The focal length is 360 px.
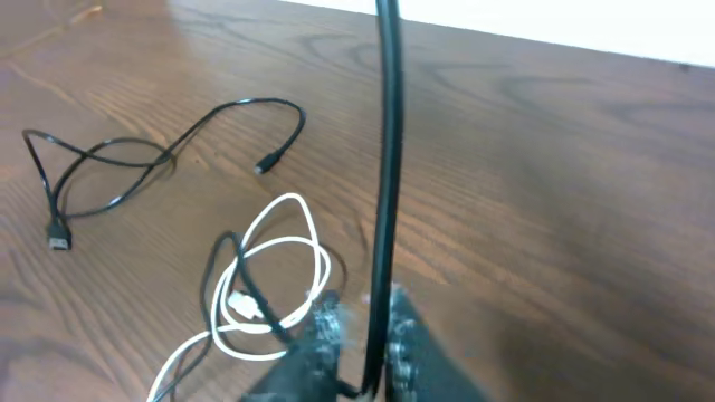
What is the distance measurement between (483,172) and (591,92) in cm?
16.3

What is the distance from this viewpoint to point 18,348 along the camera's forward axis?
283mm

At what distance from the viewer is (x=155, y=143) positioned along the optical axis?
42.4cm

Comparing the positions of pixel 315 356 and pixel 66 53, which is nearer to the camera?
pixel 315 356

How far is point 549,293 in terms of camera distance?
25.1 cm

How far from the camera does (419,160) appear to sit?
0.347 m

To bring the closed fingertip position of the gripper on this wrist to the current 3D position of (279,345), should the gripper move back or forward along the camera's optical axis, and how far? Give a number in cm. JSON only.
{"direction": "forward", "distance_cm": 16.0}

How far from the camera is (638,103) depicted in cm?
35.2

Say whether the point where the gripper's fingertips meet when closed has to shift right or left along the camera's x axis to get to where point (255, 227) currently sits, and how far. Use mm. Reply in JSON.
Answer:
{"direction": "left", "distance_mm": 88}

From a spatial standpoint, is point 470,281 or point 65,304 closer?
point 470,281

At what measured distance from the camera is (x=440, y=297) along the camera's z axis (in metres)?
0.260

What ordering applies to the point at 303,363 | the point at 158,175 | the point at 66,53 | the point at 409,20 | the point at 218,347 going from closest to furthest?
the point at 303,363
the point at 218,347
the point at 158,175
the point at 409,20
the point at 66,53

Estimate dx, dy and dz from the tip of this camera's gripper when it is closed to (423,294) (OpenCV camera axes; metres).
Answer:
(0.051, 0.034, 0.169)

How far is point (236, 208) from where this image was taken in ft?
1.124

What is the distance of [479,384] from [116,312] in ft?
0.916

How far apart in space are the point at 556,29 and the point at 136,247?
20.18 inches

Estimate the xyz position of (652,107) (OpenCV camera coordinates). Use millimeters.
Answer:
(288, -88, 346)

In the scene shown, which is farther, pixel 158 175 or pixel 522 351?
pixel 158 175

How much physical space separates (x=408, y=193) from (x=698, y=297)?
8.25 inches

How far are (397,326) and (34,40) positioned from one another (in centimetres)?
89.3

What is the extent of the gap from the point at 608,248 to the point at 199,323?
1.018 feet

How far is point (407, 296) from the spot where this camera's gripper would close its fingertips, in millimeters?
178

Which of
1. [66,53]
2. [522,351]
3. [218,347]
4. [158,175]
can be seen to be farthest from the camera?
[66,53]

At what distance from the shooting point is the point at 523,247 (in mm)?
275

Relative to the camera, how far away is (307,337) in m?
0.072

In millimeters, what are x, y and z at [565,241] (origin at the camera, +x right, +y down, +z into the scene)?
(160, 32, 273)

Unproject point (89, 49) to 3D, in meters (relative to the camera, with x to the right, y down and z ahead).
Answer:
(-0.456, -0.259, 0.620)
